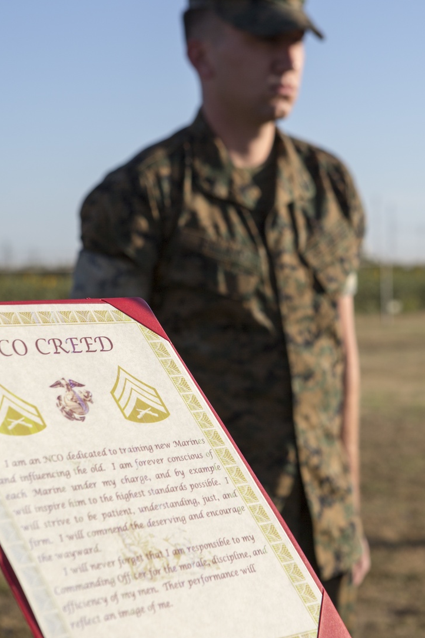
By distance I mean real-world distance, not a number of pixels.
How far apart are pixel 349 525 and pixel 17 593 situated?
179 cm

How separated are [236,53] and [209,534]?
175 cm

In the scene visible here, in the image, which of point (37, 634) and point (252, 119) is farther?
point (252, 119)

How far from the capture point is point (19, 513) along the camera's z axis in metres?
0.90

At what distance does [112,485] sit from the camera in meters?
0.97

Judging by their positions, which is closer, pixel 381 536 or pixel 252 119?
pixel 252 119

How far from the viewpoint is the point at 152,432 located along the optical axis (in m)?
1.06

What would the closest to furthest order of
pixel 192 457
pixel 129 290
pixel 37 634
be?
pixel 37 634
pixel 192 457
pixel 129 290

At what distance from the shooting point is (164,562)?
929 mm

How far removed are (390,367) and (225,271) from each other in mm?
14122

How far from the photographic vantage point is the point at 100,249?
7.85 feet

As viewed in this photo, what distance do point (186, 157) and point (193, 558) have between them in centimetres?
171

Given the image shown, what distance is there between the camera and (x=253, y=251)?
2.46 meters

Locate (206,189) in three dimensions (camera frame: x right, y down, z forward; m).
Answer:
(-0.02, -0.37, 2.46)

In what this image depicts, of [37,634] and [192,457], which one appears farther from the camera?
[192,457]

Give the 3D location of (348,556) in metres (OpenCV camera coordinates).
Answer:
(0.39, 0.69, 2.46)

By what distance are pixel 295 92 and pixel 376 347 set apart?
1799 centimetres

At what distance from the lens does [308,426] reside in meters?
2.47

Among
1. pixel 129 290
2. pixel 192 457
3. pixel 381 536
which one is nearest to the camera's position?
pixel 192 457

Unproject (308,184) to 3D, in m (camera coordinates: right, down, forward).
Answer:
(0.29, -0.41, 2.62)

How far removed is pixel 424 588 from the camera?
15.6 feet

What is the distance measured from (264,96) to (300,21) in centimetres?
25

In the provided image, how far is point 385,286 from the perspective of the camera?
31.7 m
